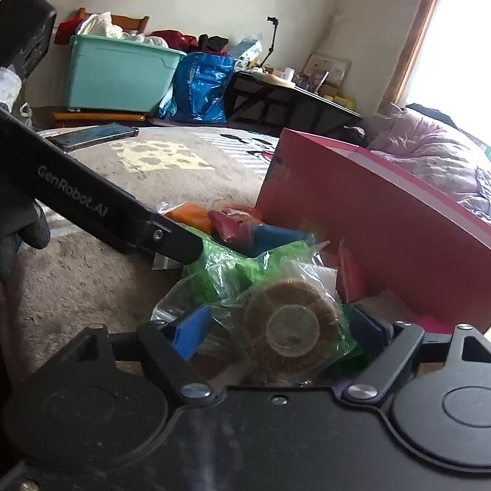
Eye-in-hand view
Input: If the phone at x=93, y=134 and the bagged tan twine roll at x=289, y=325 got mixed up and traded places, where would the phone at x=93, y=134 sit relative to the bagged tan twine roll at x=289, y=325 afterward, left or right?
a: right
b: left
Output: a
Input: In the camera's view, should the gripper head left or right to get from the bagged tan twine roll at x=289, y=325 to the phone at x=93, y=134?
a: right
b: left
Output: b
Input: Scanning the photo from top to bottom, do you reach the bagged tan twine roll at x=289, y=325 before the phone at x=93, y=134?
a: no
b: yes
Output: a
